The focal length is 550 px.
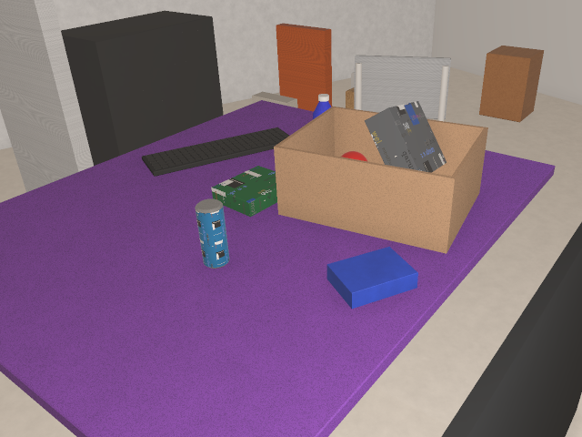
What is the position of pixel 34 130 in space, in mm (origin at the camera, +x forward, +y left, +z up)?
(2251, 1016, 348)

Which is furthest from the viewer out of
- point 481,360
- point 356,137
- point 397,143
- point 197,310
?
point 481,360

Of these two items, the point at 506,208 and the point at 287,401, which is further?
the point at 506,208

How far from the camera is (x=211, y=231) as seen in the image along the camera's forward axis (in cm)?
107.5

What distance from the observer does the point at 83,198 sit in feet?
4.68

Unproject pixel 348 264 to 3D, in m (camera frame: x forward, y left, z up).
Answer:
(1.047, -0.109, -0.087)

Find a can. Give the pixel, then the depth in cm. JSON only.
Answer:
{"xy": [212, 233], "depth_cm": 107.7}

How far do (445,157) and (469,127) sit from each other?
0.10 metres

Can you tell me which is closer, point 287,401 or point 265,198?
point 287,401

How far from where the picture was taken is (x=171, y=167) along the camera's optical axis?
5.034ft

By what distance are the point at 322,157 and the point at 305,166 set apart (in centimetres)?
5.0

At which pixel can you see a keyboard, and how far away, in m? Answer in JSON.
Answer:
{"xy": [213, 151], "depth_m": 1.610}

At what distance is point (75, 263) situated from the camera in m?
1.16

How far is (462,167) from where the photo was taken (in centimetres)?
108.6

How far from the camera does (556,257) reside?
2.50 m

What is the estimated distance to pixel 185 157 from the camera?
1589 millimetres

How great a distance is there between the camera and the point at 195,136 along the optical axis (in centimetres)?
177.2

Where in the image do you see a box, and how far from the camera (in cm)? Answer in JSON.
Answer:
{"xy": [248, 191], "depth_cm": 132.8}

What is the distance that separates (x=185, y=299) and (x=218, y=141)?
0.74 metres

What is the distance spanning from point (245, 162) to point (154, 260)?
0.51 meters
